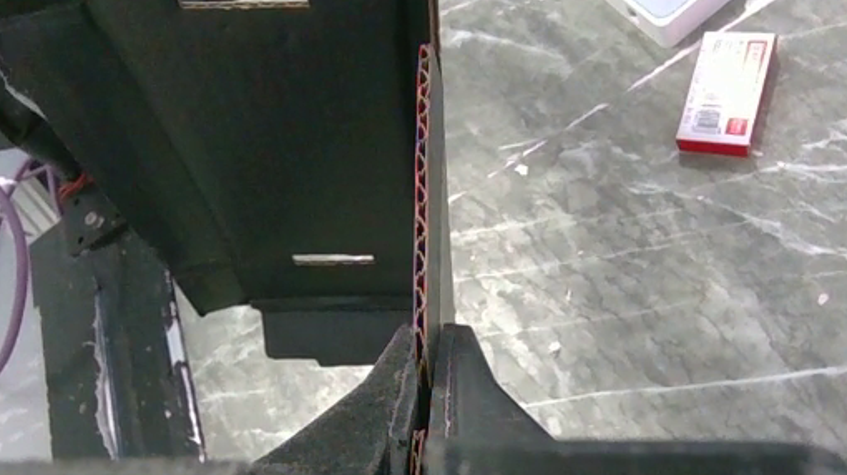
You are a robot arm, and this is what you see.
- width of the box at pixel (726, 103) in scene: 39 mm.
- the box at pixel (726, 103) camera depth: 377 mm.
